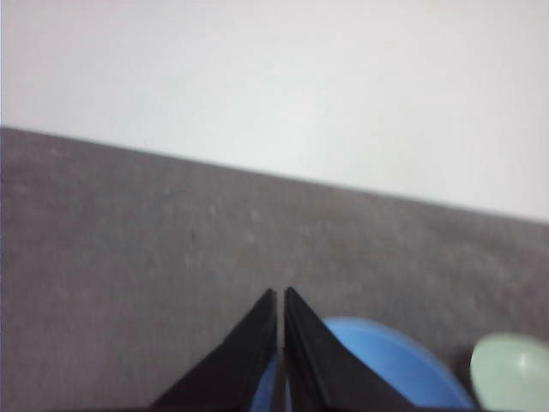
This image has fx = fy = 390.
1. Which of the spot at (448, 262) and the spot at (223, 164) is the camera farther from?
My answer is the spot at (223, 164).
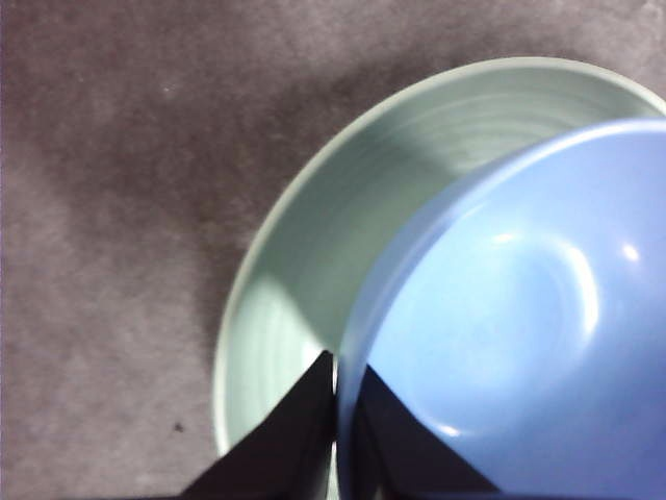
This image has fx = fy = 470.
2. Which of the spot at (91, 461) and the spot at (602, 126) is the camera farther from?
My answer is the spot at (91, 461).
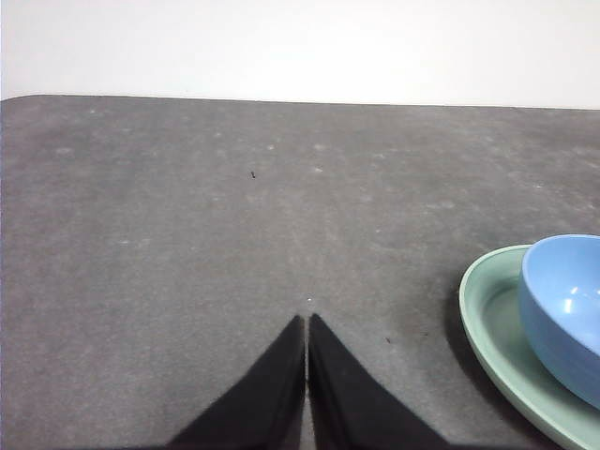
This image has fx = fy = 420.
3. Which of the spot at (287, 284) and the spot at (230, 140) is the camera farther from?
My answer is the spot at (230, 140).
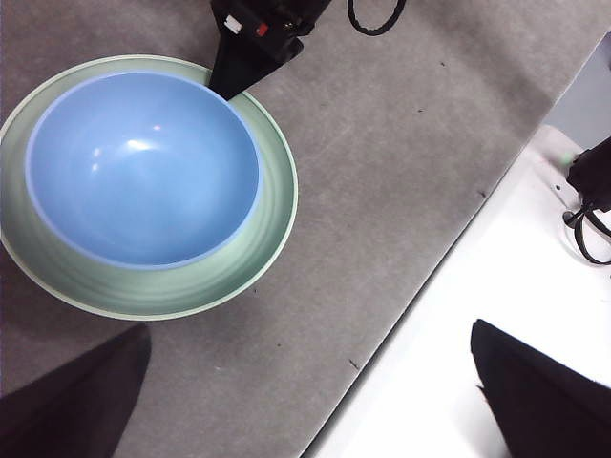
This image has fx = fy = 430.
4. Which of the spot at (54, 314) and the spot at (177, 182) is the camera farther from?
My answer is the spot at (177, 182).
